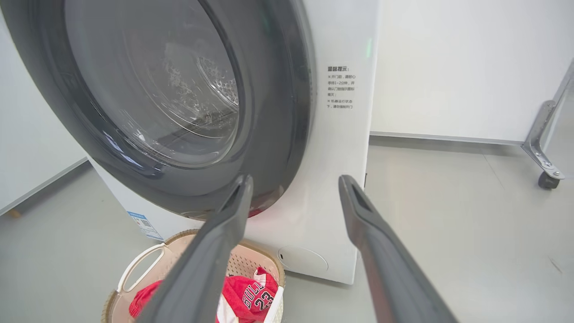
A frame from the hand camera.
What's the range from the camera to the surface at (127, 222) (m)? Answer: That's 0.739 metres.
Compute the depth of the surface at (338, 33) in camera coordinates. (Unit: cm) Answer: It's roughly 21.1 centimetres from the lens.
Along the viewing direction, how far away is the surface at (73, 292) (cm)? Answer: Depth: 54.4 centimetres.
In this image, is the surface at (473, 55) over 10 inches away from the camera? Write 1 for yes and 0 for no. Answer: 1
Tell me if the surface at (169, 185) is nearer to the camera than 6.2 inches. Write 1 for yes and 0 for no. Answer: 0
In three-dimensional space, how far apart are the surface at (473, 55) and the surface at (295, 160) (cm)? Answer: 77.5 centimetres
